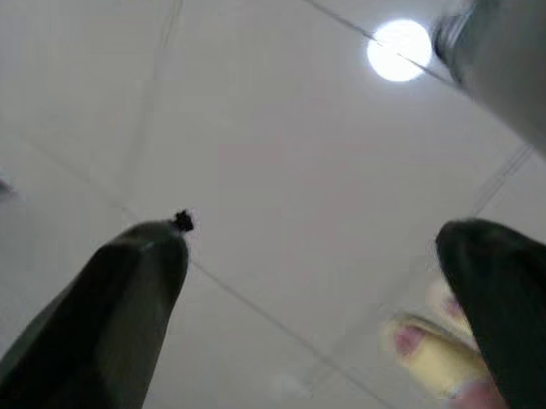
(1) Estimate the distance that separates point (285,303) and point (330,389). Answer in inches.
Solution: Around 9.0 in.
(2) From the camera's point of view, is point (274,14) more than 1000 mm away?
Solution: no
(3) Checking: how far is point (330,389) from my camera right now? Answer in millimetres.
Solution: It's roughly 903 mm from the lens.
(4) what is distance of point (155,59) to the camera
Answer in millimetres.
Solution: It's about 766 mm away.
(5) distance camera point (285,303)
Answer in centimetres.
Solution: Maybe 86.2 cm.
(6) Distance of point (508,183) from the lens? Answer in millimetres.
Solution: That's 576 mm.
